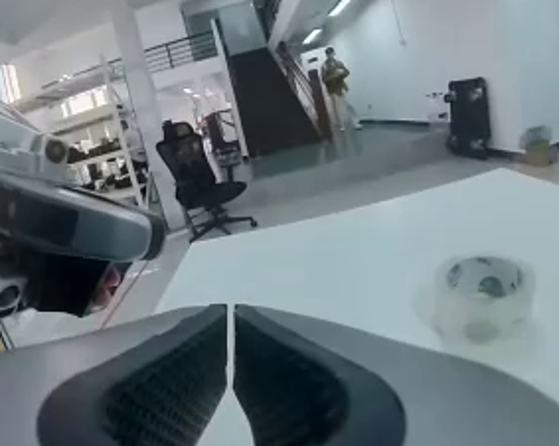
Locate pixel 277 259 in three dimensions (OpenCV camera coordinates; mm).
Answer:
(-3, 66, 540)

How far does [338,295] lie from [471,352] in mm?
182

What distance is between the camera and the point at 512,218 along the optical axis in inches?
17.86

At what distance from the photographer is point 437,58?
3.127m

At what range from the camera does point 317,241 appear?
564 mm

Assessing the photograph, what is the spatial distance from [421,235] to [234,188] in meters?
2.190

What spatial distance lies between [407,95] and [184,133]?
10.925 feet

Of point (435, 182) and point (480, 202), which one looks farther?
point (435, 182)

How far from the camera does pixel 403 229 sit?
526 millimetres

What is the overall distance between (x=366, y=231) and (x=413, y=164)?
3.363 metres

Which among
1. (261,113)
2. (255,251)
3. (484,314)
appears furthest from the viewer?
(261,113)

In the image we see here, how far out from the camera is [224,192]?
252.3 centimetres

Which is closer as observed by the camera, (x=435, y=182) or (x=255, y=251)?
(x=255, y=251)

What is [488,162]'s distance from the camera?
2868mm

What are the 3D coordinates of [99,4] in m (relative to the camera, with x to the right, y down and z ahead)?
(-1.884, -2.266, 2.245)

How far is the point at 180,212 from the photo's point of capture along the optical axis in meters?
3.104

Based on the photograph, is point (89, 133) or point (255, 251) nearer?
point (255, 251)

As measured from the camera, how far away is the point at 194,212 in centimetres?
315.2

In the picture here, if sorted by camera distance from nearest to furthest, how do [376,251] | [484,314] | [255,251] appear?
[484,314]
[376,251]
[255,251]

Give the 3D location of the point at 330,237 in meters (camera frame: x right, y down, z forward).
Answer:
(0.096, 0.029, 0.564)

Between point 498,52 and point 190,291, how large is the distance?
3.401m

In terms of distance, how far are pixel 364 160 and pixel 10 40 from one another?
4.424m

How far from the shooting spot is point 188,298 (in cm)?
47.8
